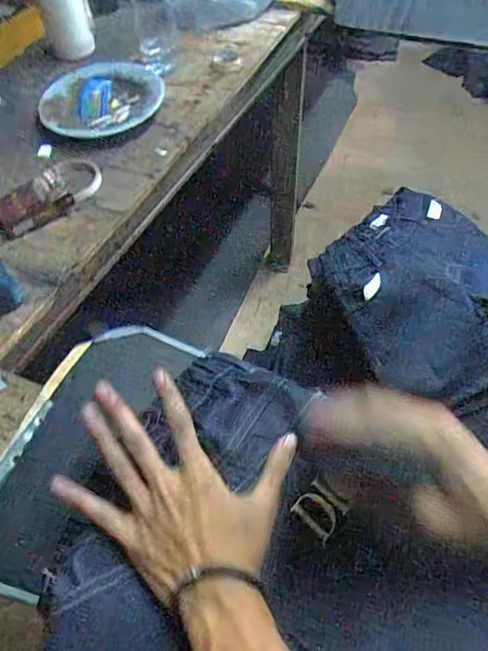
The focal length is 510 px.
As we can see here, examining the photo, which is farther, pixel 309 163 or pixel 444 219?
pixel 309 163

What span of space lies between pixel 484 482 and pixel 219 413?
0.22 m

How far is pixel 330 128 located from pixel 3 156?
119.1 centimetres

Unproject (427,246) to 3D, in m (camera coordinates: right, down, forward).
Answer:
(0.331, -0.143, 0.913)

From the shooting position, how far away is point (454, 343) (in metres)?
0.91

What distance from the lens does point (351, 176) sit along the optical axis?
1955 mm

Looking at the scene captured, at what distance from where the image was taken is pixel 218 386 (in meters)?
0.46

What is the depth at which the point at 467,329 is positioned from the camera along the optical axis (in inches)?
35.29

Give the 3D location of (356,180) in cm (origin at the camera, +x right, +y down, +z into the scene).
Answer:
(43.8, -56.5, 196.6)

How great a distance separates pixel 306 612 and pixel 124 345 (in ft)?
0.95

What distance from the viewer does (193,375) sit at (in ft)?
1.55

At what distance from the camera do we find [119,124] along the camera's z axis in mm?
802

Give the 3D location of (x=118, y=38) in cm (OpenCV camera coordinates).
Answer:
(-23.6, -53.8, 94.7)

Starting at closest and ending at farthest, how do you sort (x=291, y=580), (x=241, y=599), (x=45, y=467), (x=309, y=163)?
(x=241, y=599) < (x=291, y=580) < (x=45, y=467) < (x=309, y=163)

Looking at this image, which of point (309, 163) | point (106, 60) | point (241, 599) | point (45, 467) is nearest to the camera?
point (241, 599)

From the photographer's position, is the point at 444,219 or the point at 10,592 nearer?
the point at 10,592

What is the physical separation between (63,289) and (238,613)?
45.2 centimetres

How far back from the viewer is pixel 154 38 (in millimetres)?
903

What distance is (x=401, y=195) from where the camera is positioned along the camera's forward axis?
3.446ft

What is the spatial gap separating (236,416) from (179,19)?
855 mm

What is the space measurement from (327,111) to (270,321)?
70.4 centimetres

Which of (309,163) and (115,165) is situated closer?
(115,165)

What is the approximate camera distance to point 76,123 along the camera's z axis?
804mm
